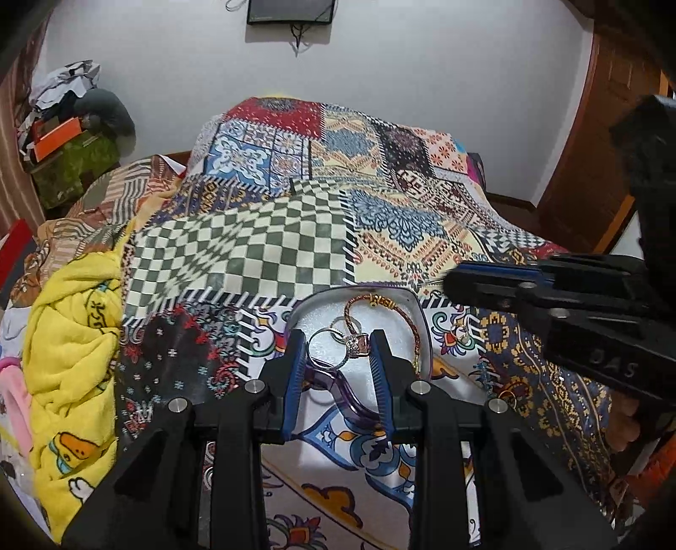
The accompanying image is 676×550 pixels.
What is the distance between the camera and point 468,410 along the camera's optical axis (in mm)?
68

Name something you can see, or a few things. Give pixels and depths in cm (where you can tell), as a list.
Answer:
- yellow towel (68, 339)
- red-and-gold cord bracelet (406, 313)
- small gold ring (509, 392)
- bed (262, 254): 20.7 cm

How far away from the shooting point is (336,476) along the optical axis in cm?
11.8

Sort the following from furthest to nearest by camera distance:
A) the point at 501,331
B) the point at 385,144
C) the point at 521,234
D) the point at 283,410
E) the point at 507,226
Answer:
the point at 385,144 > the point at 507,226 > the point at 521,234 > the point at 501,331 > the point at 283,410

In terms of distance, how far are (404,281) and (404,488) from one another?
0.555ft

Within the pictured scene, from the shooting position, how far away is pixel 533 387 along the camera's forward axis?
0.577ft

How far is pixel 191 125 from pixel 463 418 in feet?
5.177

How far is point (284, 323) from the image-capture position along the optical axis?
0.619 ft

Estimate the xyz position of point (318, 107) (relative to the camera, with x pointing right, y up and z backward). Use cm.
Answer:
(-5.7, 45.5, -61.1)

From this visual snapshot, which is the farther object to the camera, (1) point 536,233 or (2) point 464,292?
(1) point 536,233

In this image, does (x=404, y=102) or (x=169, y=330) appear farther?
(x=404, y=102)

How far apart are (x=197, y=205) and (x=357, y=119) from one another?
0.497 meters

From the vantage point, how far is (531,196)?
1.770 m

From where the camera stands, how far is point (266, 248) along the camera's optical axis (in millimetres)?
210

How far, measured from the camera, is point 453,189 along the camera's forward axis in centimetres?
58.0

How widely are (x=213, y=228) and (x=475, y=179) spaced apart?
0.748 metres

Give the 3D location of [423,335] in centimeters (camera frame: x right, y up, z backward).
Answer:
(6.0, -4.4, -17.4)

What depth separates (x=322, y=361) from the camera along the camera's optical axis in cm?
15.7
